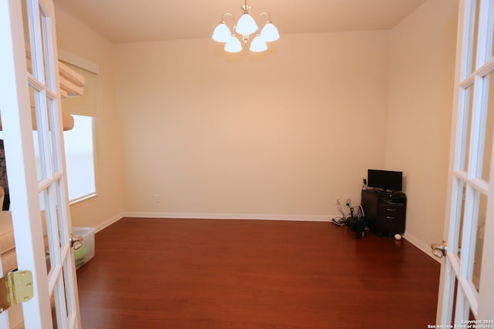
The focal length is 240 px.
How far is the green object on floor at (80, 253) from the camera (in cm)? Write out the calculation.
Edge pixels: (74, 259), (87, 247)
Actual size: about 17.7 cm
Apparent size = sqrt((87 - 74)^2 + (259 - 247)^2) = 18 px
Depth = focal length * actual size / apparent size = 240 * 17.7 / 18 = 236.0 cm
